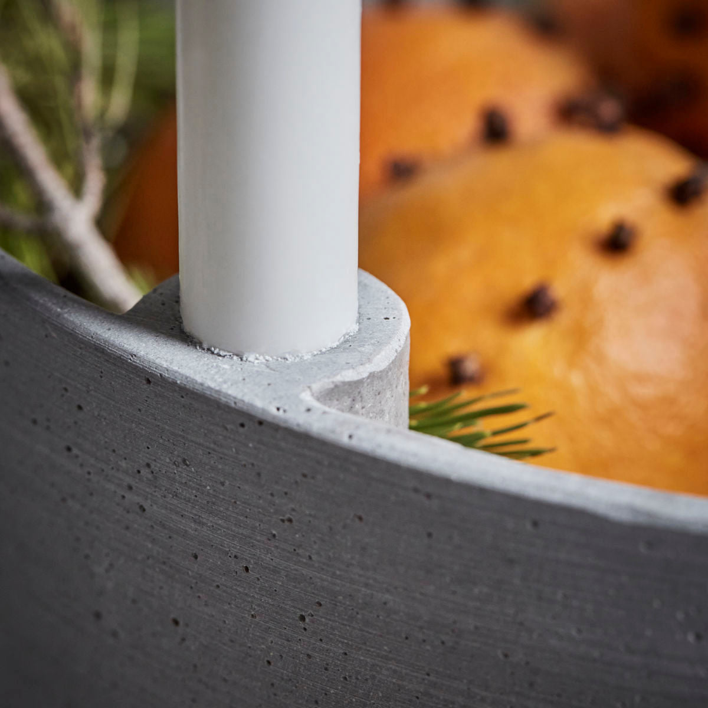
Input: Need depth of the orange fruit located at (397, 108) from the camera. Report lengths in mm. Digits only.
Output: 198
Input: Measured from the camera, is the surface at (223, 156) farther than the surface at (652, 233)? True or false?
Output: false
Input: Along the camera's viewing axis, how much farther is the surface at (7, 182) than the surface at (186, 376) in mm? Digits only.
Output: 92
